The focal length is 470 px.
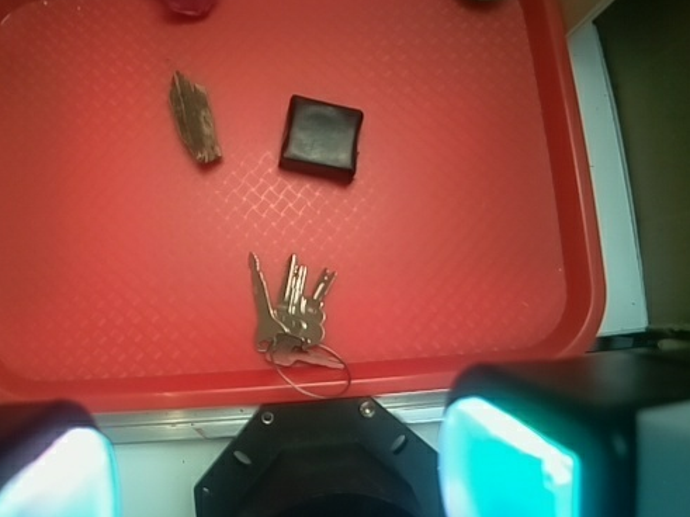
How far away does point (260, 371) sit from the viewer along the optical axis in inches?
11.09

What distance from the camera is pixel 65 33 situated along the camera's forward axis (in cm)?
28.4

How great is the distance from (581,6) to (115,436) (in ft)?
1.329

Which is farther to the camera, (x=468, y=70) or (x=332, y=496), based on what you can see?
(x=468, y=70)

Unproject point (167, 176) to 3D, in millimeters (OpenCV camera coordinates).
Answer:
(-112, -53, 286)

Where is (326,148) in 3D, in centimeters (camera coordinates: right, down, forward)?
(-1.1, -6.8, 28.7)

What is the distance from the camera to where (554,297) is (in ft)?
1.041

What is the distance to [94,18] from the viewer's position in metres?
0.288

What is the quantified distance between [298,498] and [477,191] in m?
0.218

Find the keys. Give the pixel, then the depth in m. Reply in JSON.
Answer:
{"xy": [287, 305], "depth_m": 0.284}

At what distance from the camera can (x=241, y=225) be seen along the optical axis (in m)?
0.290

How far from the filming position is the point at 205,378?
27.4 centimetres

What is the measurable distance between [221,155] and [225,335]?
113mm

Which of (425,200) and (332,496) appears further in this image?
(425,200)

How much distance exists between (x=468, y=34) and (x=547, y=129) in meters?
0.085

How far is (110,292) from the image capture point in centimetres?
27.3

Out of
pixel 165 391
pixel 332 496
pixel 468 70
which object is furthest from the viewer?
pixel 468 70

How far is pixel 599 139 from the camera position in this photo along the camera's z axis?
0.338 metres
